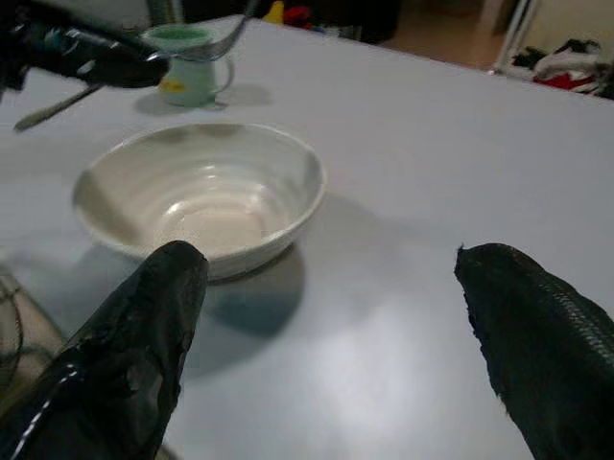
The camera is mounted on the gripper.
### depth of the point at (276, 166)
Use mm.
305 millimeters

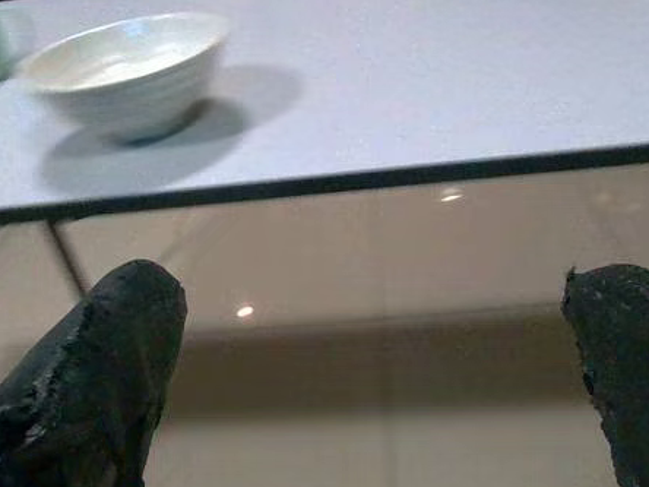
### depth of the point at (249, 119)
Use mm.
442 millimeters

